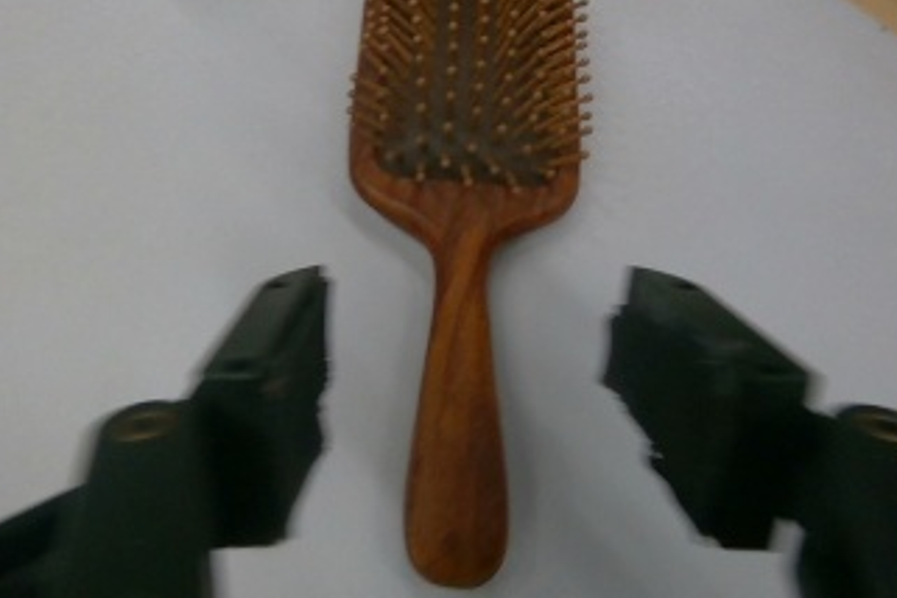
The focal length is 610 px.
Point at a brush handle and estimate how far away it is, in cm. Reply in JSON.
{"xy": [456, 487], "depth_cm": 17.4}
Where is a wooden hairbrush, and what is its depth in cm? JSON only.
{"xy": [468, 118], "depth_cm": 20.6}
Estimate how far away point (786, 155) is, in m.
0.239
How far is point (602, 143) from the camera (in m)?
0.234
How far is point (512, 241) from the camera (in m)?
0.217
